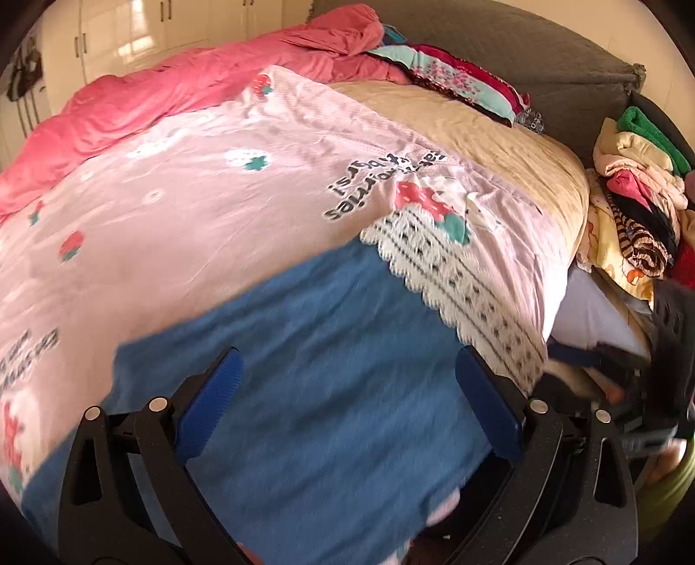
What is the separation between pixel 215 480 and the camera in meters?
0.107

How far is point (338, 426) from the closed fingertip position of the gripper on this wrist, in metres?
0.056

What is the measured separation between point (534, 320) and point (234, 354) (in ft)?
0.893

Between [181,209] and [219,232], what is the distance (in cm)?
7.6

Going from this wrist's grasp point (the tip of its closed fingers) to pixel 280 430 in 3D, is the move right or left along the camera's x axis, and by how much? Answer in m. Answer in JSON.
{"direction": "left", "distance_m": 0.039}

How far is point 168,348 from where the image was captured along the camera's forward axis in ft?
0.491

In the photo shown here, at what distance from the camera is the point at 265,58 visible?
2.038ft

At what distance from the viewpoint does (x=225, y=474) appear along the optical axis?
11.1 cm

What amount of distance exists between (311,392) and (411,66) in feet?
3.715

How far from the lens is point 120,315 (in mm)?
180

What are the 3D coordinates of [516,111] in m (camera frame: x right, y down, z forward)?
(0.622, -0.607, 0.697)

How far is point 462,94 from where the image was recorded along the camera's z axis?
71.4 cm

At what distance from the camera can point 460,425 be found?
15.3 cm

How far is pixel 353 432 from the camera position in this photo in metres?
0.141

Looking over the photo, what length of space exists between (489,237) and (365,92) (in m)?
0.654

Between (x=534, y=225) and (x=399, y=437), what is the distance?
31.2 cm

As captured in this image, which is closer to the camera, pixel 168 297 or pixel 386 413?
pixel 386 413

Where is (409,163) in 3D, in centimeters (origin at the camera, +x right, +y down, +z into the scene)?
(9.5, -17.4, 37.6)

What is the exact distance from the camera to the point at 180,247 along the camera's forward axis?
23.5cm

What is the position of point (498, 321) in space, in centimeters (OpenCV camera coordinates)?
(12.4, 3.7, 19.2)

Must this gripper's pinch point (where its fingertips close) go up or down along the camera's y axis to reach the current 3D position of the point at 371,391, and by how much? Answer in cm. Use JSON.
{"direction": "down", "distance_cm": 3.7}

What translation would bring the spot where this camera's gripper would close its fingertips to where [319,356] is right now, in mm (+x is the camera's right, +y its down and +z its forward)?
(-18, 16, 36)

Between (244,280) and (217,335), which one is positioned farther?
(244,280)

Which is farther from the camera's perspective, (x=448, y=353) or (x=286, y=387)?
(x=448, y=353)

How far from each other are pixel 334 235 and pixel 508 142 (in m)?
0.600

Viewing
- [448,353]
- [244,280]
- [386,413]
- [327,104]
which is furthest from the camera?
[327,104]

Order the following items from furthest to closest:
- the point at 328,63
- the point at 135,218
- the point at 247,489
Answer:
1. the point at 328,63
2. the point at 135,218
3. the point at 247,489
